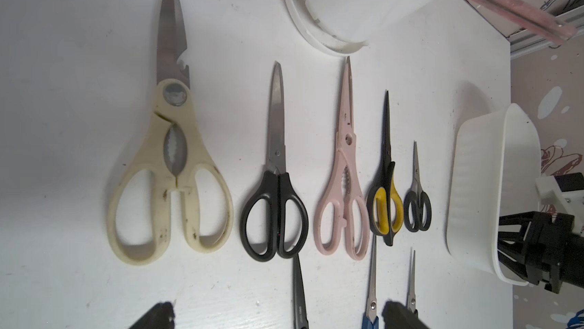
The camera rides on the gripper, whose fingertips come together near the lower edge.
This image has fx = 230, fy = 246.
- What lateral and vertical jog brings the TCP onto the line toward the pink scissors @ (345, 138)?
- Right by 2.9 inches and up by 0.5 inches
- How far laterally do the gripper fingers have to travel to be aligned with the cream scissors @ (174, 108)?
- Left by 3.0 inches
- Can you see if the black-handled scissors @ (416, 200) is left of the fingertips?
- No
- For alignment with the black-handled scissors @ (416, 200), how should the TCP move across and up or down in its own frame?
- Right by 7.4 inches and down by 3.0 inches
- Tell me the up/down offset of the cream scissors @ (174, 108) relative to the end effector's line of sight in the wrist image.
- Up by 2.2 inches
